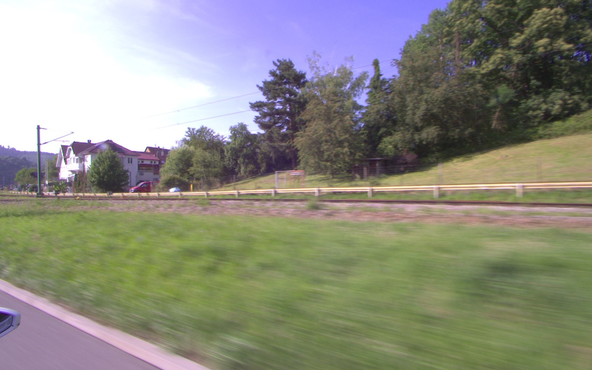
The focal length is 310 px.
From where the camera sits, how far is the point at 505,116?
3911 cm

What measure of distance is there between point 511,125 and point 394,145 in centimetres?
1520

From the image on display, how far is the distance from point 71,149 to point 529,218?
291ft

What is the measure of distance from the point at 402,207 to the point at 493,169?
2059cm

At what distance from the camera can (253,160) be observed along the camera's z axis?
2152 inches

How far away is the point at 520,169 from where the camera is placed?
25.5 meters

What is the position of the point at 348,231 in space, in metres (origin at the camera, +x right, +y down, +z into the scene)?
(1.36, 1.16, 7.99)

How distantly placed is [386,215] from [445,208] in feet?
6.65

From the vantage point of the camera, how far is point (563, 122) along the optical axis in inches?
1393

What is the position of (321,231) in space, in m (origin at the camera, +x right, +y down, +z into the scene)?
(0.65, 1.13, 7.84)

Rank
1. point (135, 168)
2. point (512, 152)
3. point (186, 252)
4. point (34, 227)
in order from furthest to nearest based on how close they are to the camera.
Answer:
point (135, 168) → point (512, 152) → point (34, 227) → point (186, 252)

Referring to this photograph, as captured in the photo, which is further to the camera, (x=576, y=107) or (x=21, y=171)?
(x=576, y=107)

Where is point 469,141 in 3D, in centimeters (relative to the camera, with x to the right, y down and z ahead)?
(2150, -513, 3869)

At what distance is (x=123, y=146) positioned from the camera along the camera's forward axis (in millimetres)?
74551

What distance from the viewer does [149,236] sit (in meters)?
7.33

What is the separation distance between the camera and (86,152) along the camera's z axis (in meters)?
69.1

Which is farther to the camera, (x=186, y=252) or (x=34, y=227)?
(x=34, y=227)

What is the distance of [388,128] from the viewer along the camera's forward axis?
123 ft

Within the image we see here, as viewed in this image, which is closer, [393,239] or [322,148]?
[393,239]

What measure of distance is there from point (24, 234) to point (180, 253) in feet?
22.2

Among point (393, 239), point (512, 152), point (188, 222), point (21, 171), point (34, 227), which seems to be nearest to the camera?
point (393, 239)

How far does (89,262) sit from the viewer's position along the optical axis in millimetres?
5391

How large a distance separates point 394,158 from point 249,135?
88.9 feet
